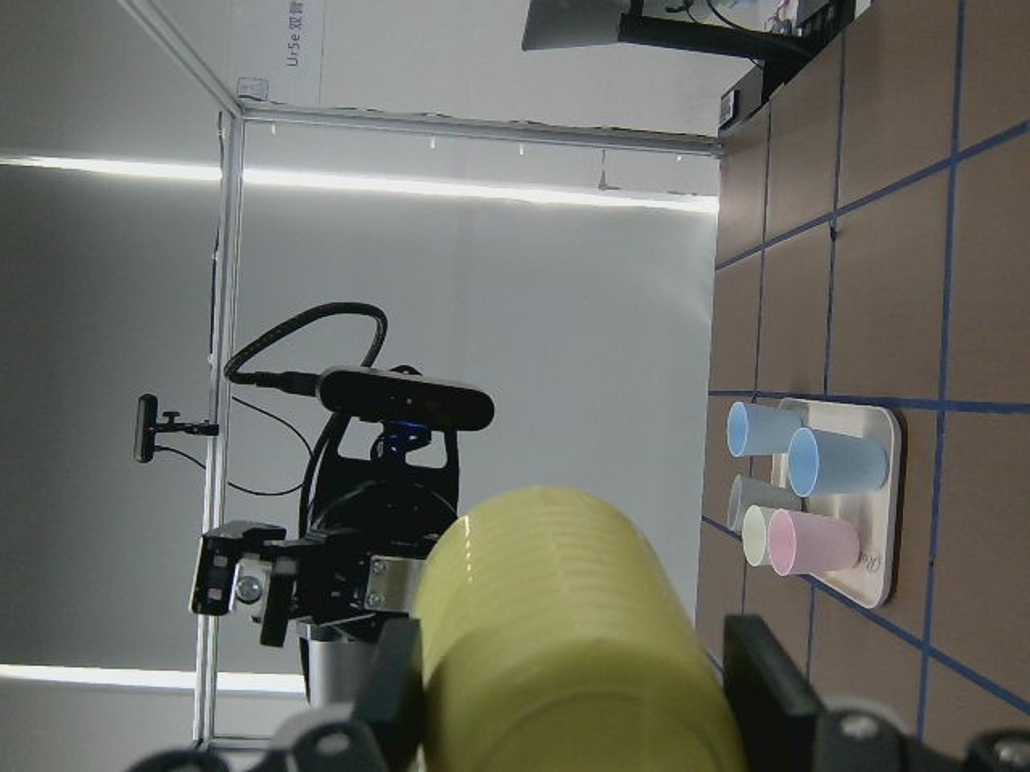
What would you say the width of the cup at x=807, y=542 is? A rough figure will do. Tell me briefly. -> Probably around 0.06 m.
